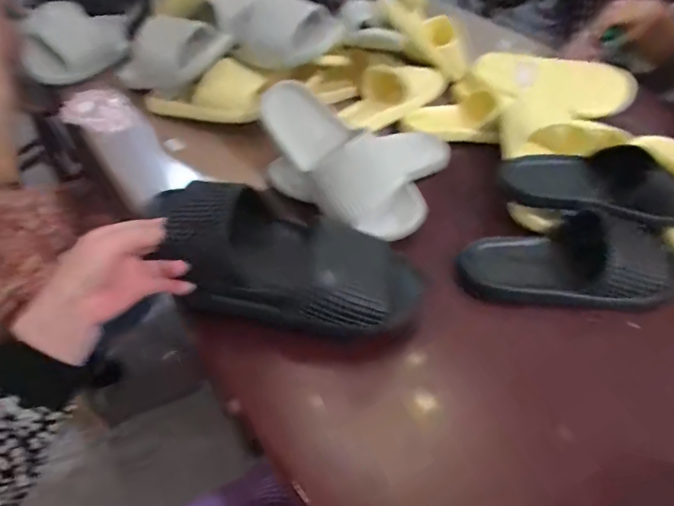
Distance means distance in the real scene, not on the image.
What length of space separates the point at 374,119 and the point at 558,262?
36.2cm

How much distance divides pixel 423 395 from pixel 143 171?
0.679 meters

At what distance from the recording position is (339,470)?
522 millimetres

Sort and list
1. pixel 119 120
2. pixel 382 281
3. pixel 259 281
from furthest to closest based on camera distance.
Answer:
pixel 119 120 → pixel 382 281 → pixel 259 281

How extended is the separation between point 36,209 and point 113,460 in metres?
0.664

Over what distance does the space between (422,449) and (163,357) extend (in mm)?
849

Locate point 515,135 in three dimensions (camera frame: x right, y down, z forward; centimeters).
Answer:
(26.7, -17.6, 63.9)

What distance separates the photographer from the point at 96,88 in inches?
30.01

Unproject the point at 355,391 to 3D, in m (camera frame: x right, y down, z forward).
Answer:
(0.023, 0.172, 0.531)

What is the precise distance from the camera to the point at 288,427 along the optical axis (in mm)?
519

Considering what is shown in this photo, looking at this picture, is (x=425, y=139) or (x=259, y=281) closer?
(x=259, y=281)

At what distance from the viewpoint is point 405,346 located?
535 mm

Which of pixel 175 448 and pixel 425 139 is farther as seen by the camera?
pixel 175 448

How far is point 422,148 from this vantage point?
0.634m

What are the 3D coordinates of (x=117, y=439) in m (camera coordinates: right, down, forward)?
(-0.587, 0.499, 1.145)

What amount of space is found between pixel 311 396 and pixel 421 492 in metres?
0.176

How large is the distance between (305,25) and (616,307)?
575 millimetres

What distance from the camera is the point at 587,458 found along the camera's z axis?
1.622 ft

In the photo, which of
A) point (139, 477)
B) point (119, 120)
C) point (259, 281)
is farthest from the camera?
point (139, 477)

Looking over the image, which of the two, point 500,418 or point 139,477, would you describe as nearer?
point 500,418

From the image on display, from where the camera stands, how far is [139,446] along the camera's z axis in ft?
3.724

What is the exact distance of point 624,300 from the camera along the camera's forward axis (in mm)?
504

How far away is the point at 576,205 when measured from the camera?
558 mm
